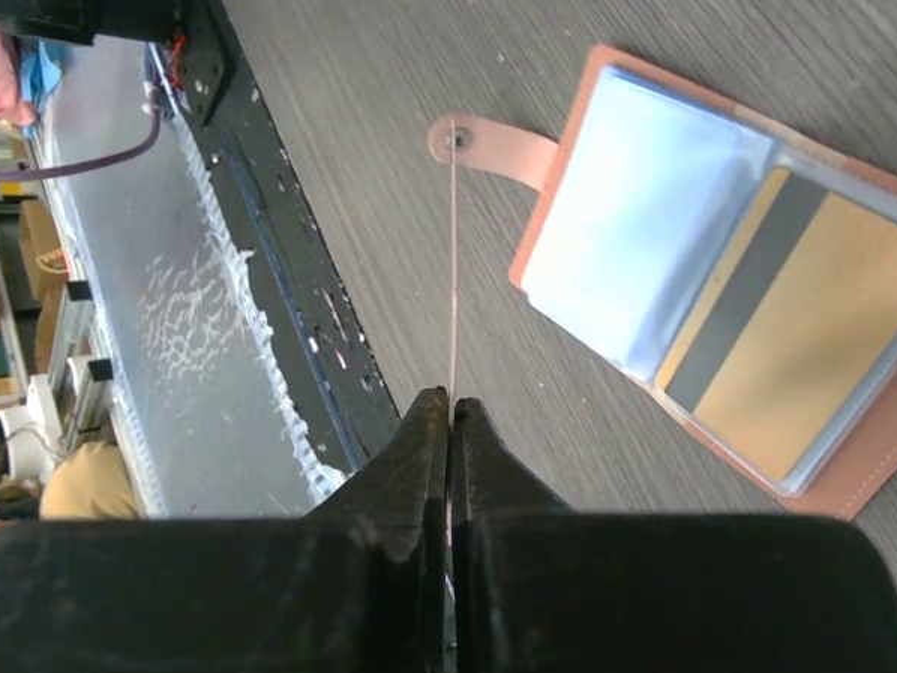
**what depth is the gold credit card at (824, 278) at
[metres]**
0.19 metres

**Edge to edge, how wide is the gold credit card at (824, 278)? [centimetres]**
5 centimetres

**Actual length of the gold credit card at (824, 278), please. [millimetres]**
84 millimetres

